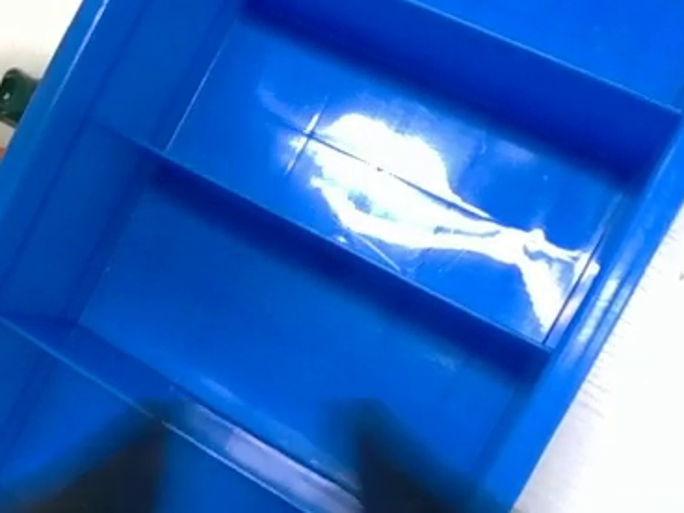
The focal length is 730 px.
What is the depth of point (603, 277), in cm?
20.1
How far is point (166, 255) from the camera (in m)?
0.32
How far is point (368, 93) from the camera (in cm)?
30.2
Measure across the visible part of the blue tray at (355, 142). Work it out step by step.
True size ≈ 19.7 cm
Opposite edges: (49, 71), (586, 372)
Apparent size = √((586 - 49)² + (372 - 71)²) = 616 px
